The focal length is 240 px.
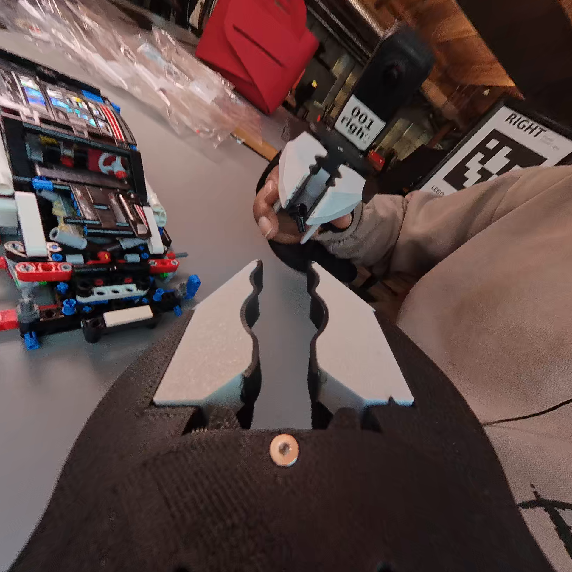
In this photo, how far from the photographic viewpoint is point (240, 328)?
0.086m

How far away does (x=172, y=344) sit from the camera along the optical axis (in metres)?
0.079

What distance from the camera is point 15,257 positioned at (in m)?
0.133

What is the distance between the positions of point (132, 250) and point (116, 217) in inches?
1.16

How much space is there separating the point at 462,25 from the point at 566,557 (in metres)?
6.415

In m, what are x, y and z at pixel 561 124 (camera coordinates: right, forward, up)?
(0.623, 0.544, 0.365)

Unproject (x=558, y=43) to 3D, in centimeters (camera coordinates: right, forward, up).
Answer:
(318.1, 279.9, 283.0)

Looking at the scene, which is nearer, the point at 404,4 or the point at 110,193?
the point at 110,193

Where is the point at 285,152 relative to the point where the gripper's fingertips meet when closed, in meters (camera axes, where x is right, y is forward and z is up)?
(-0.001, 0.007, 0.074)

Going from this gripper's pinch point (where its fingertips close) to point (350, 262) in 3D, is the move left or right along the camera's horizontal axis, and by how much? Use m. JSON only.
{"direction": "right", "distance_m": 0.116}

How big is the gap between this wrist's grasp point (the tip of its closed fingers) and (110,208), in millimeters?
121

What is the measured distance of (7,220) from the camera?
0.469ft

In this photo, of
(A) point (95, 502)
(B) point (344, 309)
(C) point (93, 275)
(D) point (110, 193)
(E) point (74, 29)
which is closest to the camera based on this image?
(A) point (95, 502)

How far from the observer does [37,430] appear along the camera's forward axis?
113 millimetres

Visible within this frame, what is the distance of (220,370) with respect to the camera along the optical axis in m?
0.071

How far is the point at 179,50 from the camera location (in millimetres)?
420

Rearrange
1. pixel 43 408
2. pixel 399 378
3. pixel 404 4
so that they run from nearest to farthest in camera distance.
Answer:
pixel 399 378
pixel 43 408
pixel 404 4

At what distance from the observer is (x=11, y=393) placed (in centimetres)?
11.6

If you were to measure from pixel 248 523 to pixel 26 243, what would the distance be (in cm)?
17.5

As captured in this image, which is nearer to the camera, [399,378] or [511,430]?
[399,378]

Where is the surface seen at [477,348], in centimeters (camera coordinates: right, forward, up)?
(16.7, 21.0, -5.5)

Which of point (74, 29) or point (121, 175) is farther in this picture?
point (74, 29)

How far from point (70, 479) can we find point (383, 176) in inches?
61.99

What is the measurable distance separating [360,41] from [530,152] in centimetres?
627.7

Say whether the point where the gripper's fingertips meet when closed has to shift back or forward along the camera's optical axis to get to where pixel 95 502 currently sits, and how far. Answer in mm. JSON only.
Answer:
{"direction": "back", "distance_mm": 107}

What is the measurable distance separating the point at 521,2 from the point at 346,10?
3.366m

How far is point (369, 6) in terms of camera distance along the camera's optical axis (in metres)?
4.686
